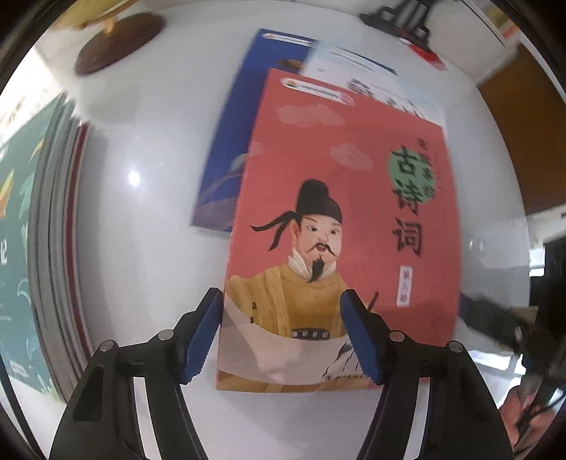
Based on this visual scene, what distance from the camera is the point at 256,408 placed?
0.367 ft

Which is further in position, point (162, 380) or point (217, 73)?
point (217, 73)

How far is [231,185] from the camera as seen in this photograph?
13.1 centimetres

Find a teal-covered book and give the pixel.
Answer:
(18, 226)

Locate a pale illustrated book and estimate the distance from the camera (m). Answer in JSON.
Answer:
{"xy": [375, 80], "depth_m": 0.178}

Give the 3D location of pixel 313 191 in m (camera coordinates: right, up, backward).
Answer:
(0.020, 0.027, -0.127)

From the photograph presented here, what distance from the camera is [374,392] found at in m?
0.127

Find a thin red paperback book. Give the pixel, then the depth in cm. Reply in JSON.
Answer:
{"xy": [340, 226], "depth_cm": 12.6}

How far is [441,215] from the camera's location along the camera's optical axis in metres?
0.141

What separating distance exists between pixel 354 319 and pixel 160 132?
0.566 ft

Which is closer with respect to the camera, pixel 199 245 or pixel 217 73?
pixel 199 245

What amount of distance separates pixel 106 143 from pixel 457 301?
31.4 centimetres

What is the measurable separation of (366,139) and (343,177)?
4.0 cm

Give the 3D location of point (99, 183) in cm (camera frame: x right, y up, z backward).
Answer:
(-13.3, 3.9, -11.5)

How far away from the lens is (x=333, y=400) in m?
0.121

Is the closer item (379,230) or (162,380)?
(162,380)

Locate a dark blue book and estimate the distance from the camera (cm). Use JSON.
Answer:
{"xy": [234, 142], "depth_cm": 13.6}

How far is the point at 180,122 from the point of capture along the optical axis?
0.133m

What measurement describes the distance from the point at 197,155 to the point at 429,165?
7.24 inches

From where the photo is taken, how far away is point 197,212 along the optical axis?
0.126 metres

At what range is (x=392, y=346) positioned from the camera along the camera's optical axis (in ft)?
0.223
